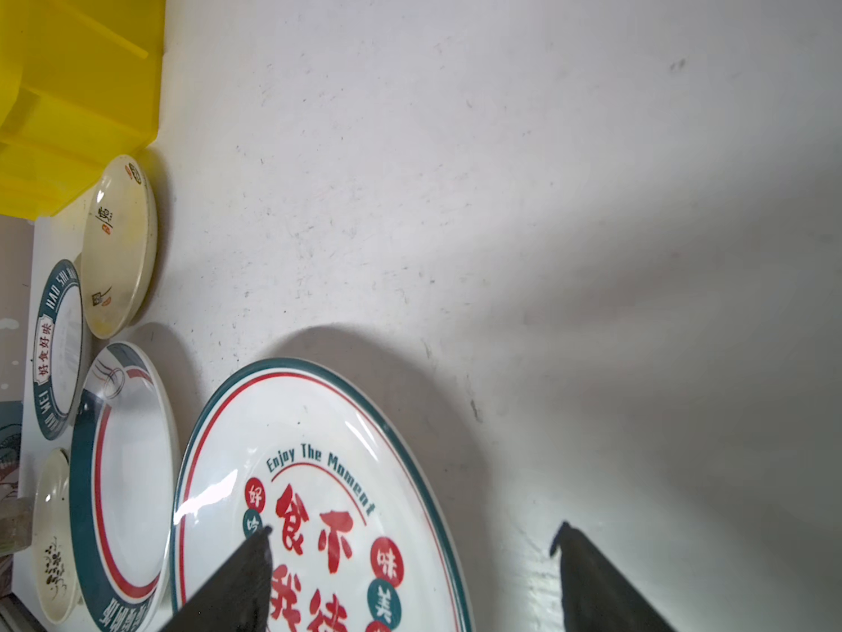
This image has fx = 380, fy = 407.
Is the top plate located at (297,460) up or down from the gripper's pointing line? down
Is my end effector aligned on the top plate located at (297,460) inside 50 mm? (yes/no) no
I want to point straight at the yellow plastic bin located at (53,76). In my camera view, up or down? up
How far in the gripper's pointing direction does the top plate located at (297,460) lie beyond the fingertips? 86 mm
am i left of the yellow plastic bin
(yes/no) no
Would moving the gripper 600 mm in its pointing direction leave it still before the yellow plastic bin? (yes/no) no
